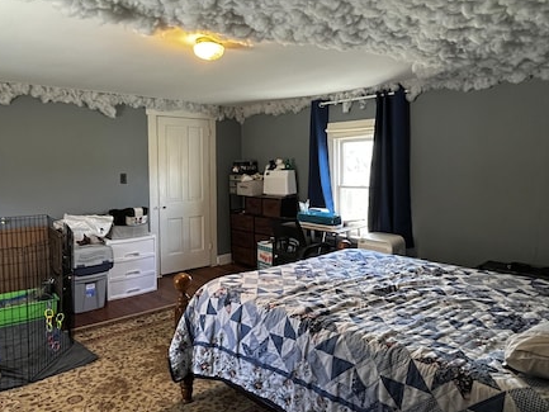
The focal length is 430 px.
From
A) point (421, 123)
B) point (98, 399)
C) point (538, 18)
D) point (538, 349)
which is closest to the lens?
point (538, 349)

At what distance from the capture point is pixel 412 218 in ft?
13.9

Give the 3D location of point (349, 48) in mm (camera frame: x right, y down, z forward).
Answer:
(474, -999, 2720)

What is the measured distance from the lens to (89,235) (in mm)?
4228

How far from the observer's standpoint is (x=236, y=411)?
252 cm

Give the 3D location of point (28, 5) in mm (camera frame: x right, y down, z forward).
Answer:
(-1210, -985, 2068)

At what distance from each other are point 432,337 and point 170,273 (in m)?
4.27

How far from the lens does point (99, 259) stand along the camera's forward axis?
163 inches

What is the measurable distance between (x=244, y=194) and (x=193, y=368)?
11.2 feet

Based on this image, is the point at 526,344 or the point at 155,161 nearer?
the point at 526,344

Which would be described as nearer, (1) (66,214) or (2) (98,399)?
(2) (98,399)

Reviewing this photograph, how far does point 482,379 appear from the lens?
149cm

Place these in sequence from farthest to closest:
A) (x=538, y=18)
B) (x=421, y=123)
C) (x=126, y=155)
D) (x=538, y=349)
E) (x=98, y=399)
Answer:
(x=126, y=155) > (x=421, y=123) > (x=98, y=399) > (x=538, y=18) > (x=538, y=349)

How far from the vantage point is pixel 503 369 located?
1.53 meters

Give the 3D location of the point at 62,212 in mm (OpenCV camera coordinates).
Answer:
(-2279, 69, 4527)

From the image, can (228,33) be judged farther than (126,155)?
No

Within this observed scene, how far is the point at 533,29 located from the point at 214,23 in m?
1.77

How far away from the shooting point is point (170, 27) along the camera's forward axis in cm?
233

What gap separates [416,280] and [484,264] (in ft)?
3.80

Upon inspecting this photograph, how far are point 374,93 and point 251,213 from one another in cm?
223

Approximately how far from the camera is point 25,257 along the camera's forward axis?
4213 millimetres

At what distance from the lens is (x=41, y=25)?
2367 millimetres

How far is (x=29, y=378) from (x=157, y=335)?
999 millimetres
